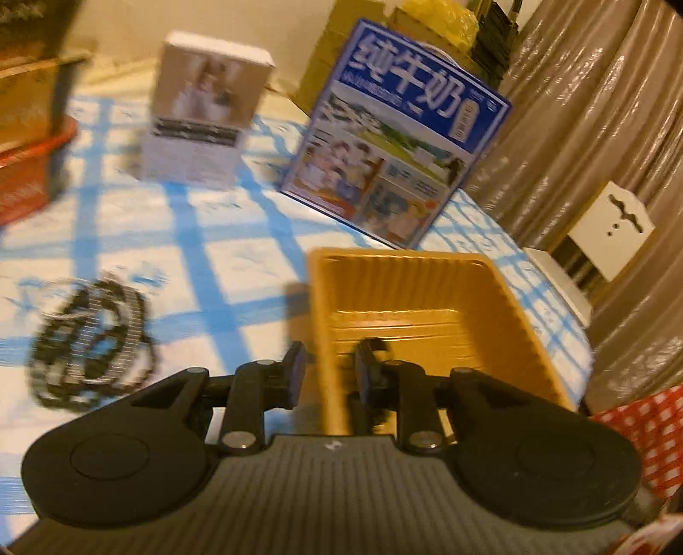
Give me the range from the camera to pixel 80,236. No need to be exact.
Approximately 0.25 meters.
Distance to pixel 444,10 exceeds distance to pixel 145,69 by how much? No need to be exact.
Approximately 0.21 meters.
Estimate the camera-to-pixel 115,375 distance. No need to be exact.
Approximately 0.17 meters.
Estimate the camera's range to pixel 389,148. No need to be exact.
Approximately 0.39 meters.
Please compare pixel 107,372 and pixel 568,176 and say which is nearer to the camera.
Pixel 107,372.
